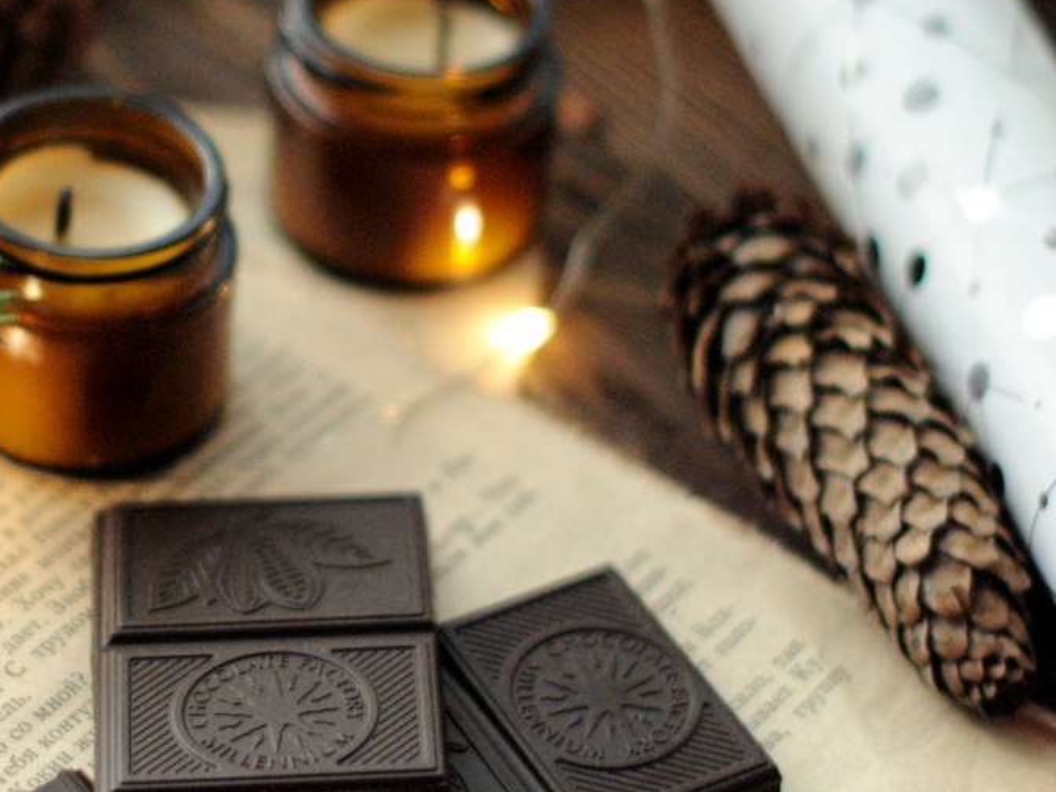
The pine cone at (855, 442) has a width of 34 mm.
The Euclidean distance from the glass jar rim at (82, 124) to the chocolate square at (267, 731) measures 124 mm.
